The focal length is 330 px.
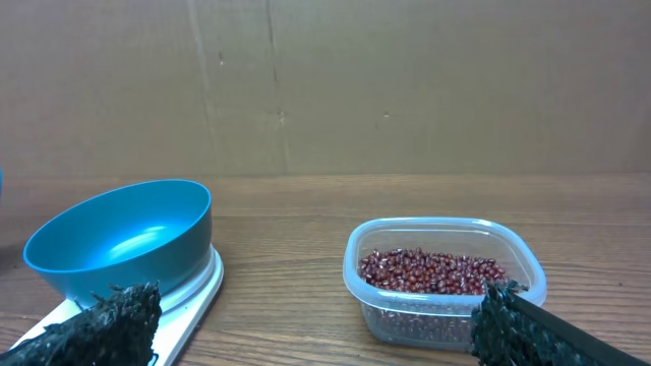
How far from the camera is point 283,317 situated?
0.332 meters

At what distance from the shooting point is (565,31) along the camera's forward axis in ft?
1.641

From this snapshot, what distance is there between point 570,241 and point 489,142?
229 millimetres

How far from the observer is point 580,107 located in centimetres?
54.0

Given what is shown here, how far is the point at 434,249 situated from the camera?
0.343 metres

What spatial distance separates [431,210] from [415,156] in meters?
0.149

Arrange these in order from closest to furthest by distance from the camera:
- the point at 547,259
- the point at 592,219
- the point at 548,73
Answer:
1. the point at 547,259
2. the point at 592,219
3. the point at 548,73

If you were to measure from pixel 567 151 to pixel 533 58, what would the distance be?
0.585 ft

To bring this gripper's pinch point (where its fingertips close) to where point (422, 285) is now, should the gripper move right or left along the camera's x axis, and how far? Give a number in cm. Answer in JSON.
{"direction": "right", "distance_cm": 8.9}

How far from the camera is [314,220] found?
0.499 meters

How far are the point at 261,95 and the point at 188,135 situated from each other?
18.1cm

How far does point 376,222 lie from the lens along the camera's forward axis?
1.131ft

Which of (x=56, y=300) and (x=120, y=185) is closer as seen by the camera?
(x=56, y=300)

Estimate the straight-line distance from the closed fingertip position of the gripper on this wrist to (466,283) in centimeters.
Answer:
24.4

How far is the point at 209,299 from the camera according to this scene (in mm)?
342

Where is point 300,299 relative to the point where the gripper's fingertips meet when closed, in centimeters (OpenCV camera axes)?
(-2.4, 9.1, 25.7)

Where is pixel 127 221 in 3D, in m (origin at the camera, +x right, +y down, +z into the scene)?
(-0.237, 0.048, 0.398)

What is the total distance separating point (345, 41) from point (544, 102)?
1.141 feet

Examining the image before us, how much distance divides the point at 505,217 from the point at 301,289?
30.9 centimetres

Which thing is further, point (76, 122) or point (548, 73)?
point (76, 122)

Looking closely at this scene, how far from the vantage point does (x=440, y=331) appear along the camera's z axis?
0.266m

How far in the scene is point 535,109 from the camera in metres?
0.552

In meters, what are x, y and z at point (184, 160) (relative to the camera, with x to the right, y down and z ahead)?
(-0.289, -0.044, 0.688)

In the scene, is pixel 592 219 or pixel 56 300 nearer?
pixel 56 300

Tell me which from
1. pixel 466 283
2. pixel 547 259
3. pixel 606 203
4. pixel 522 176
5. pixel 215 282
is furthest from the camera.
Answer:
pixel 522 176

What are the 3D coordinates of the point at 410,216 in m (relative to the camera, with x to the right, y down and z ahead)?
(0.130, 0.051, 0.489)

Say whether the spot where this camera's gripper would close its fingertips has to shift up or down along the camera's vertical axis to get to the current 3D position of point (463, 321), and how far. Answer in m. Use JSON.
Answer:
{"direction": "down", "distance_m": 0.073}
